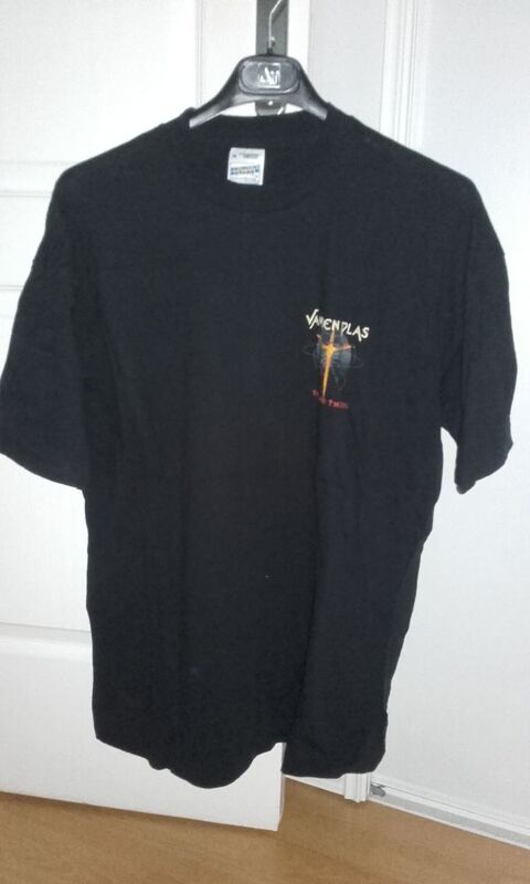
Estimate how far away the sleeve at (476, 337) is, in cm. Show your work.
Edge pixels: (478, 194), (459, 493)
Physical size ≈ 32.6 cm
Apparent size = √((478 − 459)² + (493 − 194)²) = 300 px
Focal length ≈ 740 px
Distance = focal length × physical size ÷ apparent size = 740 × 32.6 ÷ 300 = 80.4 cm
